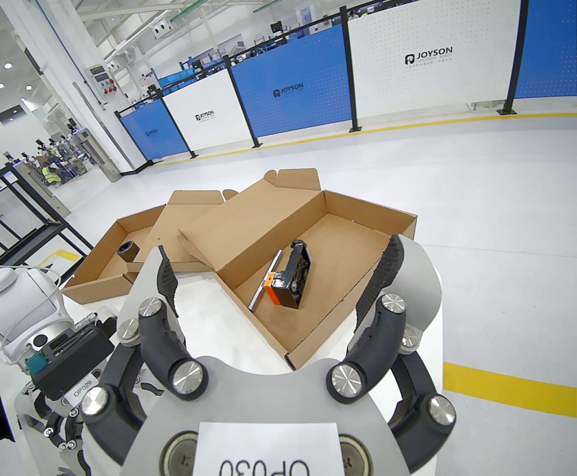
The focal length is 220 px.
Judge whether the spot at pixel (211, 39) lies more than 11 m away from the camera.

no

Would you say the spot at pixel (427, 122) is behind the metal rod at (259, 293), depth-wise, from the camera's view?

yes

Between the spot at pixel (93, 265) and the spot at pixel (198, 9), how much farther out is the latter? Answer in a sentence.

Subtracting the depth of the spot at pixel (93, 265) from that of the spot at pixel (198, 9) gives 3.6 m.

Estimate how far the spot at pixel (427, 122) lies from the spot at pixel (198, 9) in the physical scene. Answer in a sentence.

The segment joining the spot at pixel (198, 9) and the spot at pixel (427, 122) has a length of 5.3 m.

